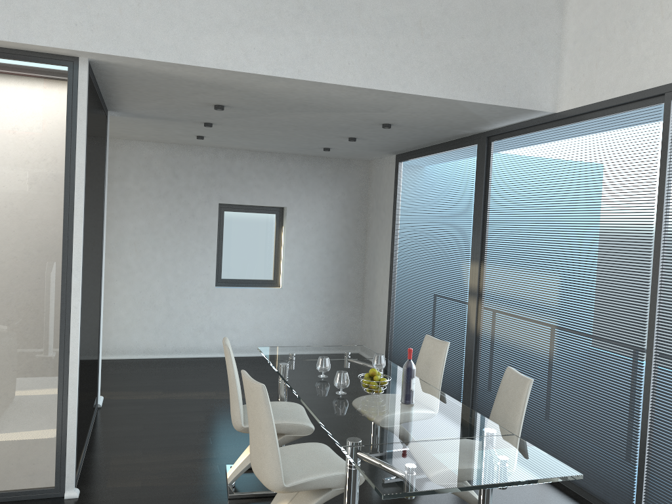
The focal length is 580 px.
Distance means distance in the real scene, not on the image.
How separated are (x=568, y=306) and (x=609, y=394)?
0.67m

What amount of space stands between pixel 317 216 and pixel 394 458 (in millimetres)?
5510

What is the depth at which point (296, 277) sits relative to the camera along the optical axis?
7.86 meters

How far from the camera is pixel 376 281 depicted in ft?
25.3

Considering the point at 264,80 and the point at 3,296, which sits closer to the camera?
the point at 3,296

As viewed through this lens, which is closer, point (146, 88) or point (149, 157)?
point (146, 88)

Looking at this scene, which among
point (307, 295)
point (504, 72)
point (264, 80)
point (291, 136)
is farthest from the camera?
point (307, 295)

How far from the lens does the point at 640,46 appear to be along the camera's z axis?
3644mm

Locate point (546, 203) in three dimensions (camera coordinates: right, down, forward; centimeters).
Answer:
(162, -37, 446)

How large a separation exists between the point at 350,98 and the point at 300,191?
11.9ft

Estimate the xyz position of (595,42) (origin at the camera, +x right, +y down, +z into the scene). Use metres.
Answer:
(1.79, -1.44, 4.02)

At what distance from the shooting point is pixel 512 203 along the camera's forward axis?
4.88 meters

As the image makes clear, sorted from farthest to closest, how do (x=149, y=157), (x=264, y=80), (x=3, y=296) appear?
(x=149, y=157) > (x=264, y=80) > (x=3, y=296)

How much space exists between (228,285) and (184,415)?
2.74 metres

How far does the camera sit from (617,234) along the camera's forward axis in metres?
3.81

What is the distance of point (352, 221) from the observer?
806 cm

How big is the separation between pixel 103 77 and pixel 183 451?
9.11ft

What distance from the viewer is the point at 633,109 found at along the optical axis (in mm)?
3714

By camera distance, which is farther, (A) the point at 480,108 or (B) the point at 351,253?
(B) the point at 351,253

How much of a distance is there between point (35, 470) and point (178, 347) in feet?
12.7

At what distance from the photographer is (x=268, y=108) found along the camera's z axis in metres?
4.77

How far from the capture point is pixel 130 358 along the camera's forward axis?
7.24 meters

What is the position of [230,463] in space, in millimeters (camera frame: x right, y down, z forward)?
(-767, 1541, 4238)
